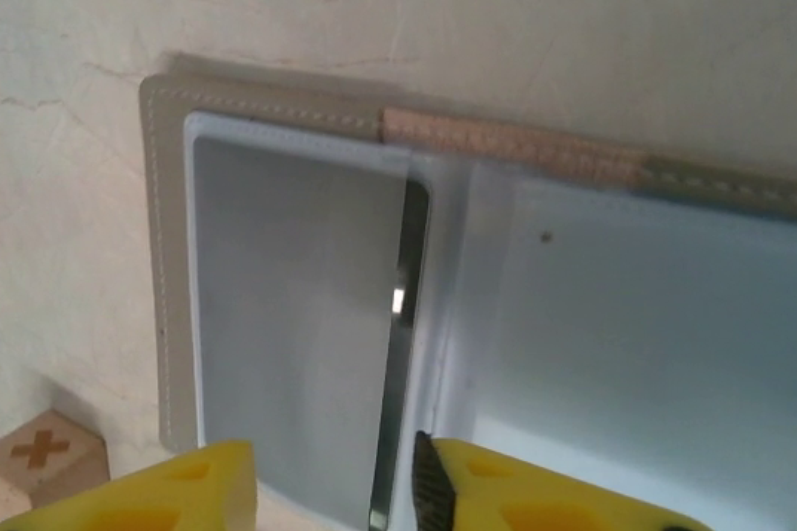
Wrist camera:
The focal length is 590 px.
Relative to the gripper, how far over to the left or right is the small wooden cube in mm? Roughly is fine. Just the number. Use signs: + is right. -93
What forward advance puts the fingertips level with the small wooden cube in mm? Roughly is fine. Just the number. 73
